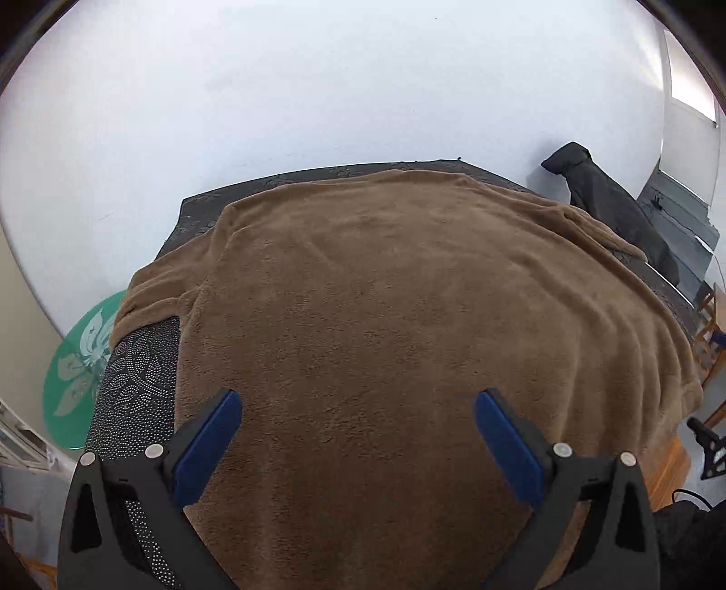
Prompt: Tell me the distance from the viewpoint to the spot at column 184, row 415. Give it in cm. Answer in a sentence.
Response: Relative to the camera, the spot at column 184, row 415 sits at a depth of 16.0 cm.

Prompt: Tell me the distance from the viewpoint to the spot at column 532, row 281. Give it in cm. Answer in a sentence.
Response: Relative to the camera, the spot at column 532, row 281 sits at a depth of 24.5 cm.

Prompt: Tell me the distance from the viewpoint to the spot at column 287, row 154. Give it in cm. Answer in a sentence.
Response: Relative to the camera, the spot at column 287, row 154 sits at a depth of 59.8 cm.

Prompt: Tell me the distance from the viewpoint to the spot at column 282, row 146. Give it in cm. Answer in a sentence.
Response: Relative to the camera, the spot at column 282, row 146 sits at a depth of 58.0 cm.

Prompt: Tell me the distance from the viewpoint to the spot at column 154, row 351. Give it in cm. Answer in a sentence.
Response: Relative to the camera, the spot at column 154, row 351 sits at a depth of 21.4 cm.

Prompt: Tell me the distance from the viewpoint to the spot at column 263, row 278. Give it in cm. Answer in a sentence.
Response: Relative to the camera, the spot at column 263, row 278 sits at a depth of 26.6 cm.

